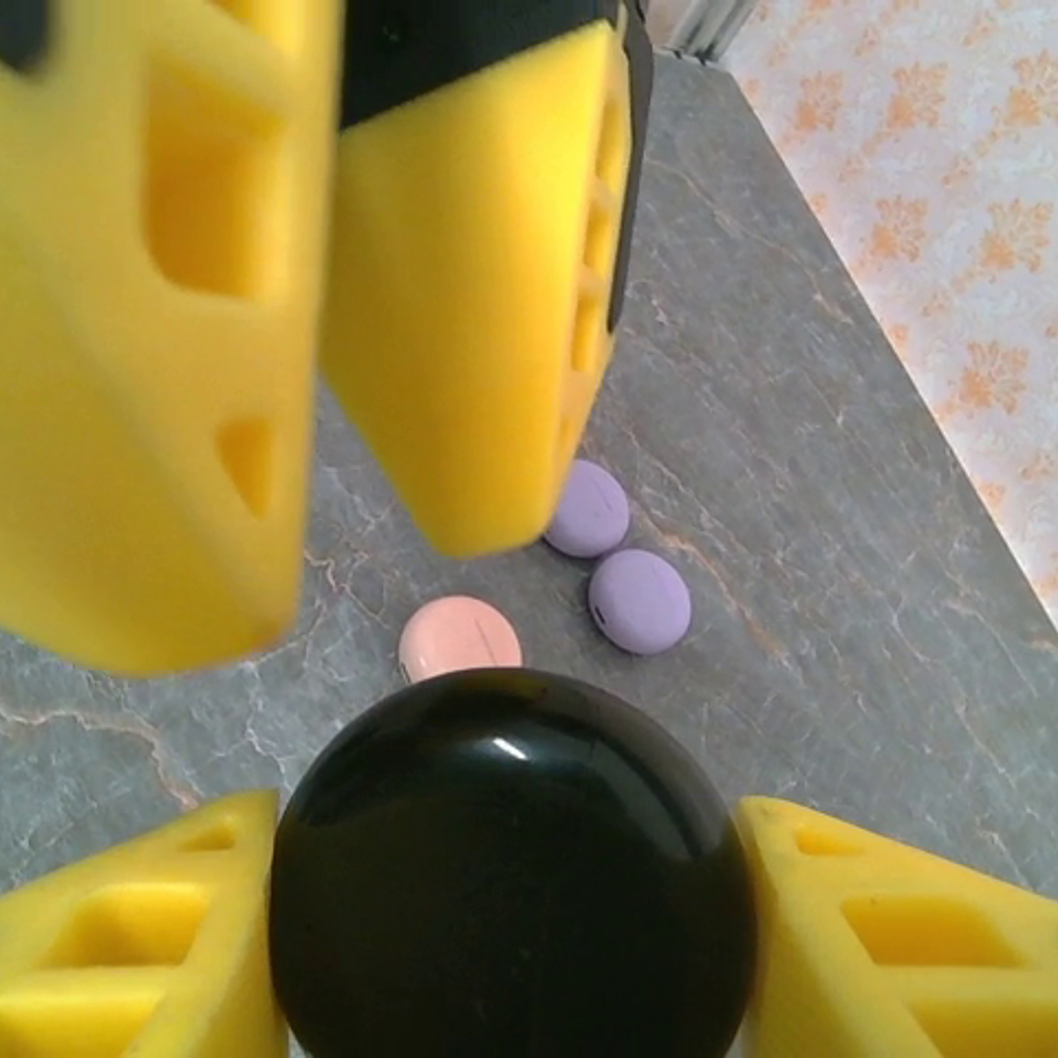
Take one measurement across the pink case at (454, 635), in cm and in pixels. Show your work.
Real size ≈ 4.6 cm
Opposite edges: (399, 644), (512, 627)
Apparent size = sqrt((512 - 399)^2 + (644 - 627)^2) = 114 px
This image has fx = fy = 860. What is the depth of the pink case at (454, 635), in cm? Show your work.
Depth = focal length * real size / apparent size = 860 * 4.6 / 114 = 34.7 cm
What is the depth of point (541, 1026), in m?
0.078
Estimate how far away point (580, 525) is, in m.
0.393
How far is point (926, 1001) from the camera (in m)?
0.057
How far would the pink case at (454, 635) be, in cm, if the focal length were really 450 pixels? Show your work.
Depth = focal length * real size / apparent size = 450 * 4.6 / 114 = 18.2 cm
